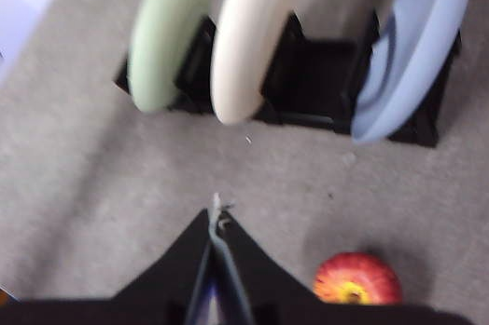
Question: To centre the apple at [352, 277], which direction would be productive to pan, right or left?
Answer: right

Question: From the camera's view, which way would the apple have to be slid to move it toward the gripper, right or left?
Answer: left

